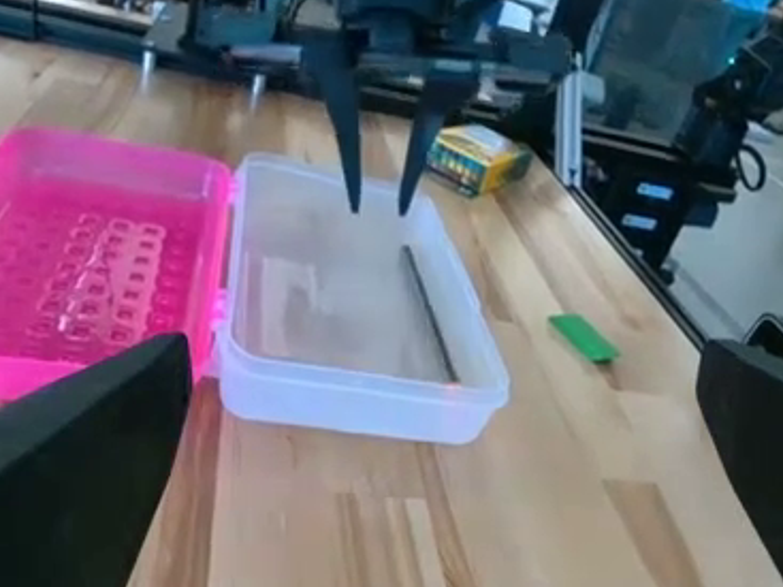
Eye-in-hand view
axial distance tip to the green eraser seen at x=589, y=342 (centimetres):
29.9
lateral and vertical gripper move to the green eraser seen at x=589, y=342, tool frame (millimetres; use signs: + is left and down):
-111, 149
